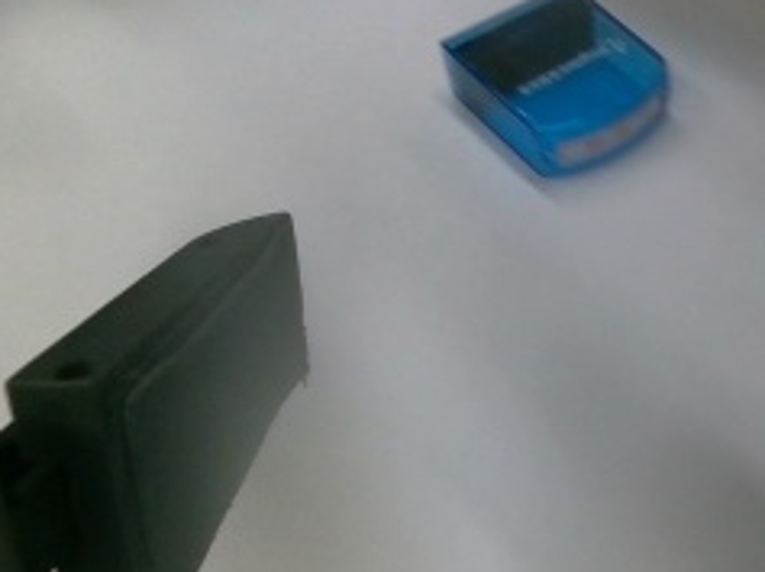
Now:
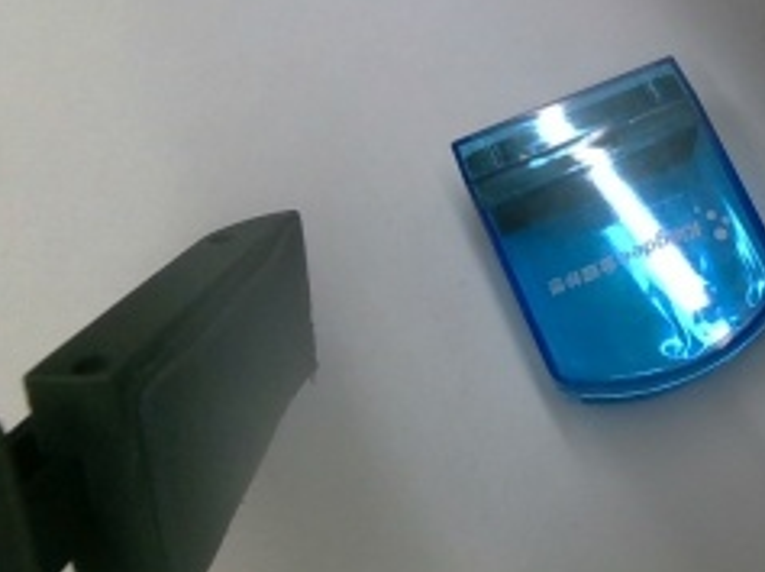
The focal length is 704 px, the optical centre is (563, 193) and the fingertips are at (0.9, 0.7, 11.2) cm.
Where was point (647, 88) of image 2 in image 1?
[558, 0]
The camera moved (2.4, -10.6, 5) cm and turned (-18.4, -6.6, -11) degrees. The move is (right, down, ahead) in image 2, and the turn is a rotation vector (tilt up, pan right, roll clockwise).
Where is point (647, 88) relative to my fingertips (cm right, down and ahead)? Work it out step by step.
Same point in image 1: (558, 0)
Lens distortion: small
Without the rotation = (558, 0) rotated by (18.4, 6.6, 11) degrees = (713, -267)
Disparity in y = -267 - 88 = -355 px
Pixels from centre = -267 - 193 = -460 px
Depth = (focal length * move down - pixels from centre * move ahead) / disparity = (704 * (-10.6) - (-460) * 5) / (-355) = (-7462.4 - (-2300)) / (-355) = -5162.4 / (-355) = 14.5 cm
Right of the camera = (x - centre x) * depth / focal length = (647 - 563) * 14.5 / 704 = 1.7 cm
Down from the camera = (y - centre y) * depth / focal length = (88 - 193) * 14.5 / 704 = -2.2 cm
Offset = (right, down, depth) - fingertips = (1.7, -2.2, 14.5) - (0.9, 0.7, 11.2) = (0.8, -2.9, 3.3) cm
Between the fingers? no
